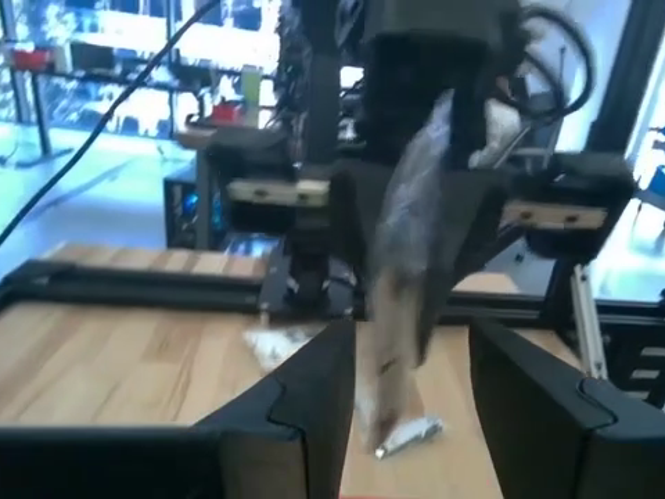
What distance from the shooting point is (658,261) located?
10.176 feet

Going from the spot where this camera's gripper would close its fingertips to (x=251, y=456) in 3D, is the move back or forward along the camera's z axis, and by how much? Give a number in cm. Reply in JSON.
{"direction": "back", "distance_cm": 6.9}

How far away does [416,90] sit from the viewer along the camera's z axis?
7.23 inches

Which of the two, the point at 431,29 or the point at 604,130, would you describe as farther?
the point at 604,130

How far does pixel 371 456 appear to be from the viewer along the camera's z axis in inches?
15.86

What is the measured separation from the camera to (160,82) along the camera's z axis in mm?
4160

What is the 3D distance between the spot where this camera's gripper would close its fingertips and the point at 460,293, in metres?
0.596

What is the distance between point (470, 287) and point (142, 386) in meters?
0.490

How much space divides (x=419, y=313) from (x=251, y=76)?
257.7 centimetres

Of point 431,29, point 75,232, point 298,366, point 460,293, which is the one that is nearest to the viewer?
point 298,366

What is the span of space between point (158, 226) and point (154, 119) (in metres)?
1.742

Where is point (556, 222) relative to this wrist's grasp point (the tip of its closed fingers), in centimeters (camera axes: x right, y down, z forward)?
(8.2, -3.3, 9.0)

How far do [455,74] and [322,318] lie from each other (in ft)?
1.487

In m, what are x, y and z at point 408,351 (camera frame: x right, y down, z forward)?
(0.026, 0.035, 0.151)

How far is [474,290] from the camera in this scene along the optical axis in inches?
27.72

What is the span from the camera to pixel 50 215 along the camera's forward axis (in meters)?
3.233

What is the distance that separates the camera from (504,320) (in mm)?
621

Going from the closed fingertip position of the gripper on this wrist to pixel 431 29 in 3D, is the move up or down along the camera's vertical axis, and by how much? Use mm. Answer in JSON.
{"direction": "up", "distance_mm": 101}

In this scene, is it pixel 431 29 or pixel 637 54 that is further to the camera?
pixel 637 54

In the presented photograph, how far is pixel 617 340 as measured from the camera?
0.623 metres

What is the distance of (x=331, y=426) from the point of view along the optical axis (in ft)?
0.236

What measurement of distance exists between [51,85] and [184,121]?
318.9cm

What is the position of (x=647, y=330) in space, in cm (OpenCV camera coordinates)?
(46.9, 12.1, 61.9)

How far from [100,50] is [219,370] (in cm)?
436.9

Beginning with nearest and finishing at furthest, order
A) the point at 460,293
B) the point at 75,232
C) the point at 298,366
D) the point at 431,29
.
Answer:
the point at 298,366
the point at 431,29
the point at 460,293
the point at 75,232

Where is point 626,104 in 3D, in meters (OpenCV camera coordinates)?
(0.350, -0.173, 0.499)

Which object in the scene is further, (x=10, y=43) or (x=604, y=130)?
(x=10, y=43)
